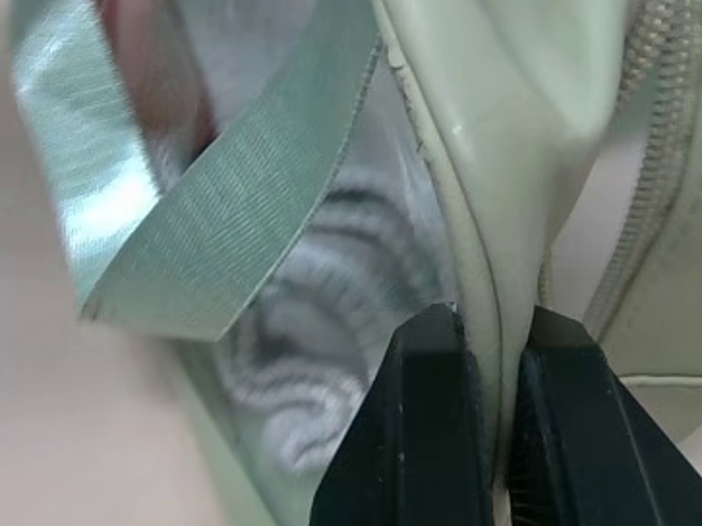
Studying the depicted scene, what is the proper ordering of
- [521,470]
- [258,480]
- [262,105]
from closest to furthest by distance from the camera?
[521,470], [262,105], [258,480]

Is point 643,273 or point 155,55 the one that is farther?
point 155,55

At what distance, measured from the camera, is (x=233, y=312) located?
12.8 cm

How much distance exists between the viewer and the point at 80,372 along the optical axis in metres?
0.20

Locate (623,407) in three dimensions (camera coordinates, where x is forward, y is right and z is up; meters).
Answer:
(0.070, 0.025, -0.013)

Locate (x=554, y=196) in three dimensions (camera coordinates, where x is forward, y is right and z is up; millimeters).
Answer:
(83, 23, 7)

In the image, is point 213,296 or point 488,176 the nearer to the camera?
point 488,176

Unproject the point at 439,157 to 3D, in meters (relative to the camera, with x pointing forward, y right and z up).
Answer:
(0.079, 0.009, 0.011)

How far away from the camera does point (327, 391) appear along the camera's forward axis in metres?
0.15

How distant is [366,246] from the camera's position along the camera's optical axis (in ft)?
0.49

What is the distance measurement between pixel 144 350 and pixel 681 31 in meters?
0.16

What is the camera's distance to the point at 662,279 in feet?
0.34

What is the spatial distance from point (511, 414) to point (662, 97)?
0.04 m

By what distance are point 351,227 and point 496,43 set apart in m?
0.07

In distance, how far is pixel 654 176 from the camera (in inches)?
3.56

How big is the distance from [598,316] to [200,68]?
117mm

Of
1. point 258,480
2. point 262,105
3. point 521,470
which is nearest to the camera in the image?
point 521,470

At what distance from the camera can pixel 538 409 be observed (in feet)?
0.23

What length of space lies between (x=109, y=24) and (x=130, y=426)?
3.76 inches

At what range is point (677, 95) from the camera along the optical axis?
87 millimetres

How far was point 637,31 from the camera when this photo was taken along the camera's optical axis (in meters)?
0.09

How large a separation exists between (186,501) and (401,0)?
13.6cm

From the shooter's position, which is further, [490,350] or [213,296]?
[213,296]
